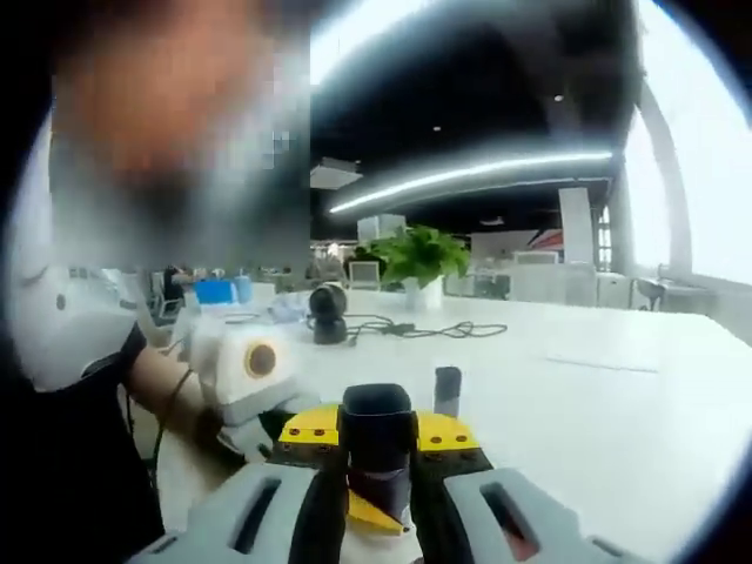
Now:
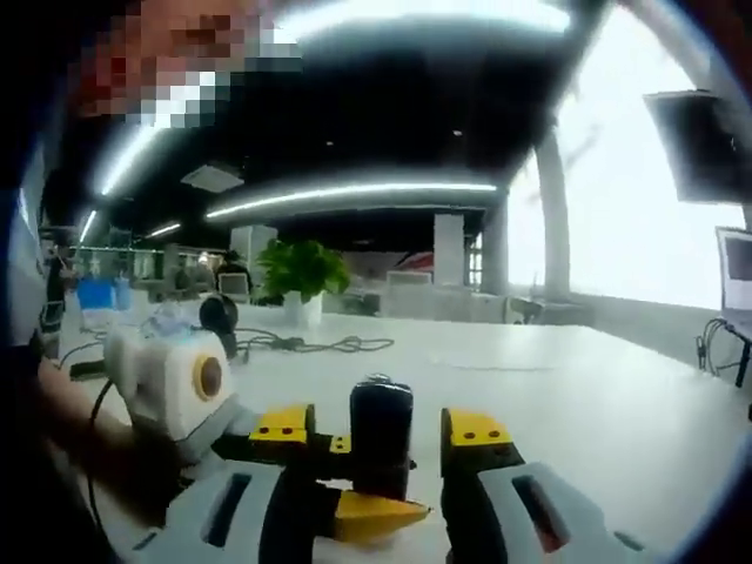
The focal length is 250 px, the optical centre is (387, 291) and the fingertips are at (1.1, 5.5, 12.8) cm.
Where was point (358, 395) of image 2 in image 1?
[352, 398]
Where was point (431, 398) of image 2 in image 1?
[521, 395]
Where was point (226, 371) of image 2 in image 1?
[285, 356]
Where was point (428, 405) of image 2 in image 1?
[514, 403]
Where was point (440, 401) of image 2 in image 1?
[528, 399]
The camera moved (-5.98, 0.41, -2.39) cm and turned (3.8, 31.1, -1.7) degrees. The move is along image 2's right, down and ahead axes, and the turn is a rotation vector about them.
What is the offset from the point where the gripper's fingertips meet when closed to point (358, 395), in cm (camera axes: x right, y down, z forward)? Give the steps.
Match in image 1: (352, 398)
Lens distortion: small
Without the rotation = (352, 398) rotated by (-3.8, -31.1, 1.7) degrees = (174, 449)
Disparity in x = 174 - 358 = -184 px
Pixels from centre = 174 - 387 = -213 px
Depth = (focal length * move right - pixels from centre * move ahead) / disparity = (250 * (-5.98) - (-213) * (-2.39)) / (-184) = (-1495 - 509.07) / (-184) = -2004.07 / (-184) = 10.9 cm
Right of the camera ≈ -1.4 cm
Down from the camera ≈ 4.9 cm
Offset = (right, down, depth) - fingertips = (-1.4, 4.9, 10.9) - (1.1, 5.5, 12.8) = (-2.5, -0.6, -1.9) cm
Between the fingers? maybe
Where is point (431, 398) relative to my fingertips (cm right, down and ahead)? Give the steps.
Match in image 1: (521, 395)
Lens distortion: too large to triangulate
Estimated depth ≈ 35.8 cm
Right of the camera ≈ 6.8 cm
Down from the camera ≈ 16.8 cm
Offset = (right, down, depth) - fingertips = (6.8, 16.8, 35.8) - (1.1, 5.5, 12.8) = (5.7, 11.3, 23.0) cm
Between the fingers? no
